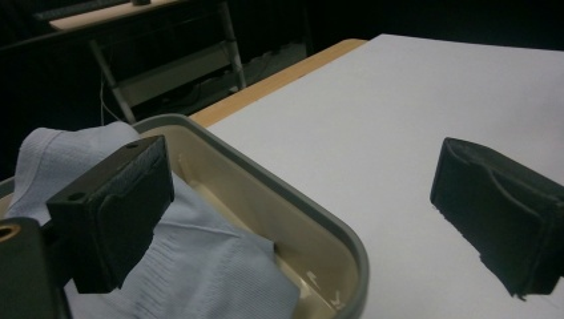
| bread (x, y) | Not in this picture |
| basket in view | True |
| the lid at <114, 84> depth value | No lid in view |
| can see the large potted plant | False |
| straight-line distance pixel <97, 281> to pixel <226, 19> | 188.2cm |
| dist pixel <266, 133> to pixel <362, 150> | 13.7cm |
